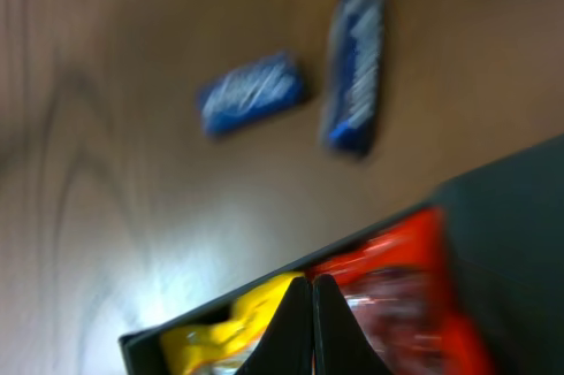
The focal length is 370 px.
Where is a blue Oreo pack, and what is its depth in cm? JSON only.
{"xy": [258, 90], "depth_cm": 28.2}
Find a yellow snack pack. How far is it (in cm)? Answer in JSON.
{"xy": [207, 350], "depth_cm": 21.2}
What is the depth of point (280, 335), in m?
0.067
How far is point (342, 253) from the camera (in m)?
0.199
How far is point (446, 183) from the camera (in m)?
0.260
